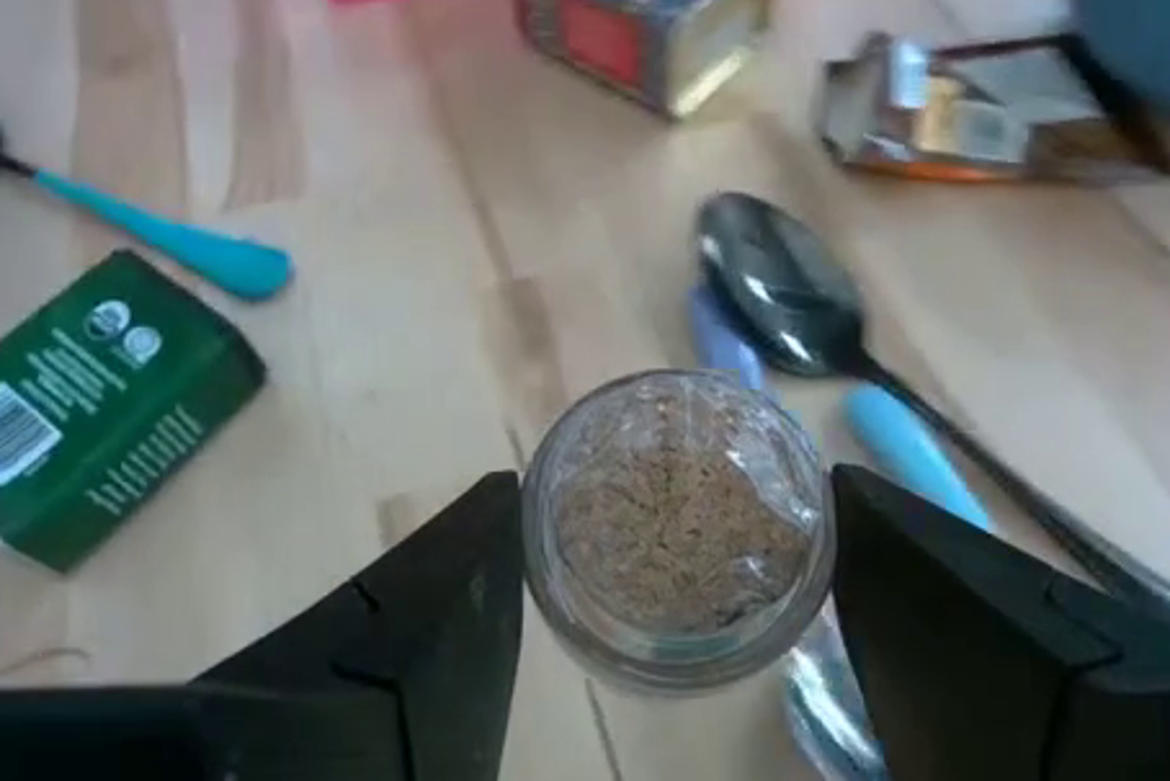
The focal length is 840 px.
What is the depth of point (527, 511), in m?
0.097
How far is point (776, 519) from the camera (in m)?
0.093
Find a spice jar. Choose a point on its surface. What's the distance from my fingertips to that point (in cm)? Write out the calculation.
Where the fingertips would meet: at (694, 517), depth ~ 10.9 cm
Spice jar: at (676, 527), depth ~ 9.3 cm
Forward = object depth - fingertip depth = 9.3 - 10.9 = -1.6 cm
Right of the fingertips ~ -0.4 cm
Down from the fingertips ~ -0.2 cm
Straight-line distance = sqrt(forward**2 + right**2 + down**2) = sqrt((-1.6)**2 + (-0.4)**2 + (-0.2)**2) = 1.7 cm
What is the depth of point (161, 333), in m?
0.242
